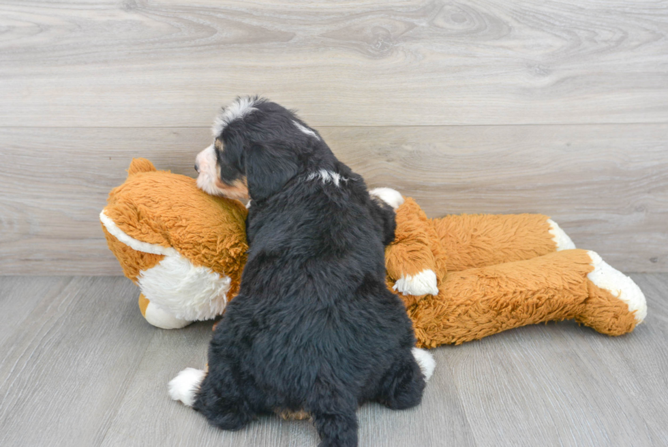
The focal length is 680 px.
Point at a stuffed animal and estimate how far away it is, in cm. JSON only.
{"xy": [419, 265], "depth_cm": 74.4}
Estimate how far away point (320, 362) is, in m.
0.636
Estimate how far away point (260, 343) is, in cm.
64.5
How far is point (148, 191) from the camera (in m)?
0.733
